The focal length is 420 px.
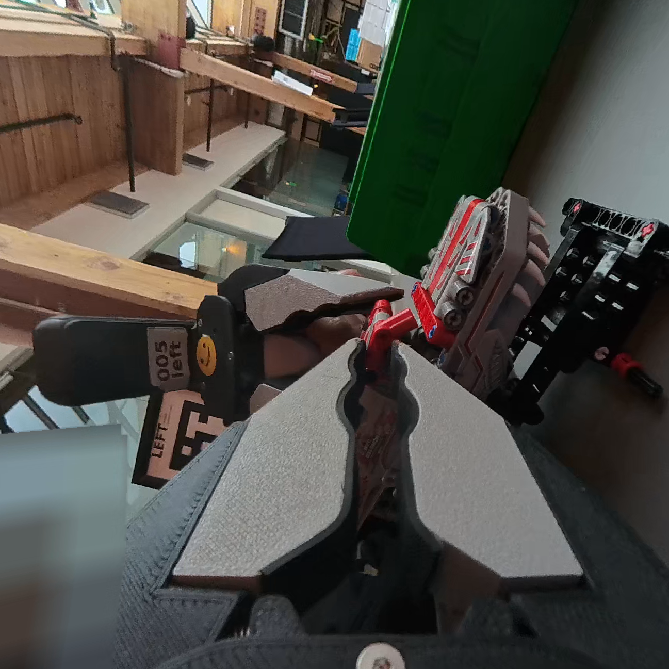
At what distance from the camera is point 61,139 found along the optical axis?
14.468 feet

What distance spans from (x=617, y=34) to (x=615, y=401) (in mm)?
198

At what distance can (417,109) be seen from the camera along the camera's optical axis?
0.981 feet

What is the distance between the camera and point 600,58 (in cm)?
23.0

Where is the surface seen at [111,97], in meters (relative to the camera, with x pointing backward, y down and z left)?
(-4.951, -2.375, 2.241)

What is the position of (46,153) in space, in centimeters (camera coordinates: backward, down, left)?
(-425.1, -153.7, 250.1)

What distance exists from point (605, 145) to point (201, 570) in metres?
0.240

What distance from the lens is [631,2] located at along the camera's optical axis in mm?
214

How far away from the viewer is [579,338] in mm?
145

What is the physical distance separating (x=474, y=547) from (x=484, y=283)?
91mm

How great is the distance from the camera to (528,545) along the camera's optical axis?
0.202ft

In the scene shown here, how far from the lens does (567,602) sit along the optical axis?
0.173 feet

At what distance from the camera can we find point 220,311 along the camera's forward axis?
0.259 meters

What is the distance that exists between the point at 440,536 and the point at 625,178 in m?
0.186

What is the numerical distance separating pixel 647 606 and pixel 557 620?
1.4cm

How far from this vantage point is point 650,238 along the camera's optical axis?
0.120 meters

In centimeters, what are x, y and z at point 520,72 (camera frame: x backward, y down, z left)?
(-29.2, -17.4, -12.9)
